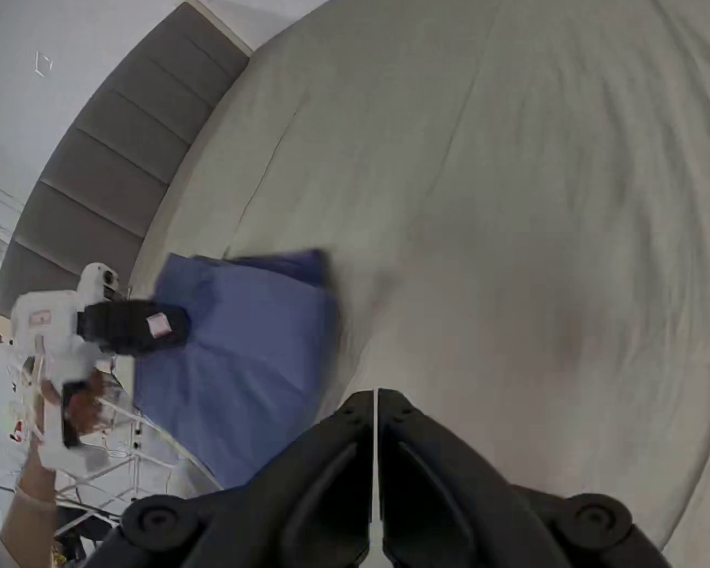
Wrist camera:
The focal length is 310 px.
- The point at column 486, row 86 or the point at column 165, row 221, farther from camera?
= point at column 165, row 221
- How much is the distance from the point at column 120, row 381 to the point at column 162, row 165 (cm)? Leave out the unit.
= 58.0
- Depth of the point at column 580, row 38 from the viewer (cm)? Leave out the unit.
= 18.0
- What depth would a depth sensor at the camera report for the point at column 120, row 381 (cm)? Leave out the unit.
= 53.8
